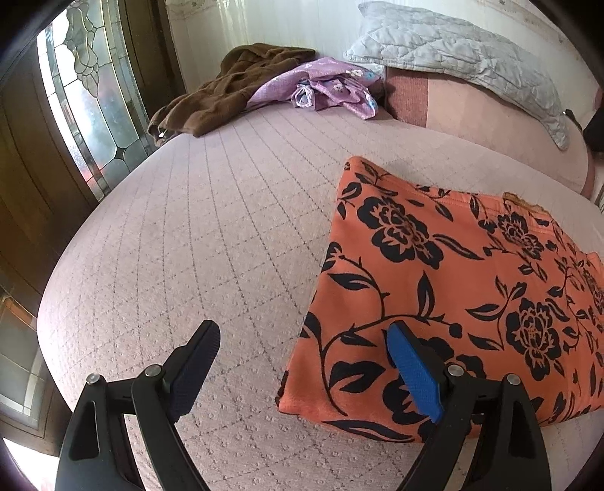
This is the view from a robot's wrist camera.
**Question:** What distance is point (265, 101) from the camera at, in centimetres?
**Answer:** 46.3

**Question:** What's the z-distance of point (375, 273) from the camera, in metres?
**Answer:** 0.148

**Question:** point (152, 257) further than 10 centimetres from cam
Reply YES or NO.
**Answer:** YES.

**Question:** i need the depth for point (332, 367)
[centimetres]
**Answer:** 10.9

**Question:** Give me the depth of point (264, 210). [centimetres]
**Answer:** 24.3

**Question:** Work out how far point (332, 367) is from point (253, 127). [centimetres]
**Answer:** 45.8

